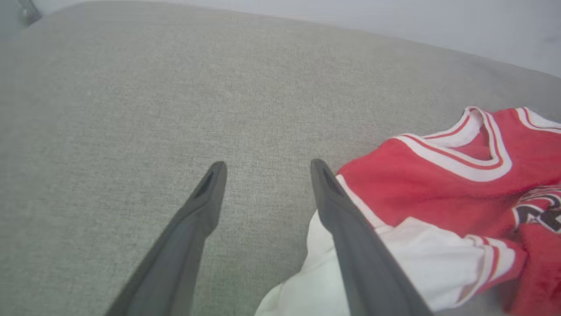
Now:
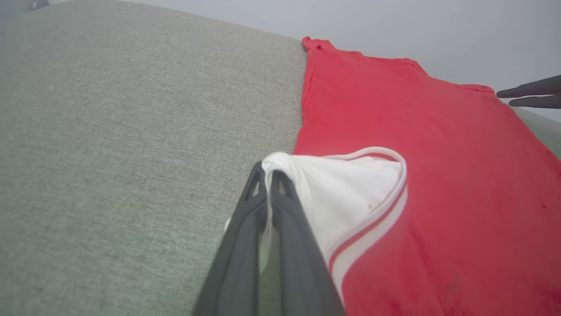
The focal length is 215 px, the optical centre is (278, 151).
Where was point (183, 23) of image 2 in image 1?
[183, 18]
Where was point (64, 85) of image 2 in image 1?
[100, 89]
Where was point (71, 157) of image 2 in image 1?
[128, 148]
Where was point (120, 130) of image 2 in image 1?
[160, 122]
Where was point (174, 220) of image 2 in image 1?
hidden
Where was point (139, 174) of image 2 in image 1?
[185, 154]
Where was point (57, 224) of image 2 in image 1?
[133, 198]
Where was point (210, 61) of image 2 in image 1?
[217, 52]
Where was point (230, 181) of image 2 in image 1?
[257, 152]
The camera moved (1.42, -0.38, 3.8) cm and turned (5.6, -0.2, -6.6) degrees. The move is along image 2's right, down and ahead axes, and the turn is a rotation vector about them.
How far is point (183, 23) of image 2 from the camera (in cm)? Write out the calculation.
In image 1: (183, 18)
Lens distortion: small
Without the rotation = (183, 18) rotated by (-5.6, 0.2, 6.6) degrees = (203, 36)
Parallax in x = 203 - 183 = 20 px
Pixels from centre = 203 - 278 = -75 px
Depth = (focal length × move right - pixels from centre × move ahead) / parallax = (215 × 1.42 - (-75) × 3.8) / 20 = (305.3 - (-285)) / 20 = 590.3 / 20 = 29.5 cm
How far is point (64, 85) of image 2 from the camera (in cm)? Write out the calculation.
In image 1: (100, 89)
Lens distortion: too large to triangulate
Depth by eye ≈ 17.6 cm
